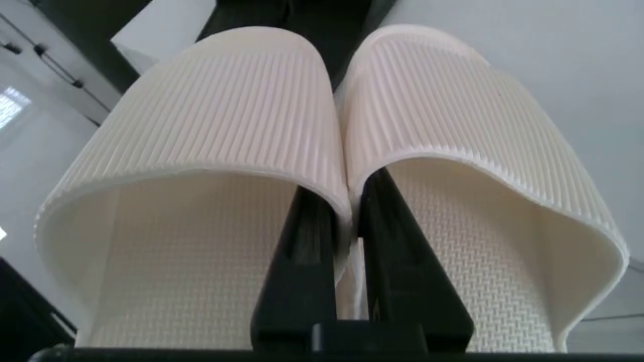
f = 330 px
For this image, determine the depth of the point at x=498, y=281. In mm, please.
138 millimeters
For this image, determine the depth of the point at x=295, y=49. In mm, please.
155 millimeters
For this image, determine the depth of the point at x=310, y=59. In mm, please.
150 millimeters
For this image, determine the depth of the point at x=222, y=235. In mm, please.
142 millimeters
For this image, determine the depth of the point at x=163, y=252. In mm, please.
136 millimeters
For this image, determine the depth of the point at x=170, y=288. In mm, please.
131 millimeters
Report the depth value at the point at x=246, y=46. In mm, please.
153 millimeters
In three-dimensional space, how far apart are the point at x=295, y=49 and the point at x=246, y=46? In mm, please.
23 millimeters
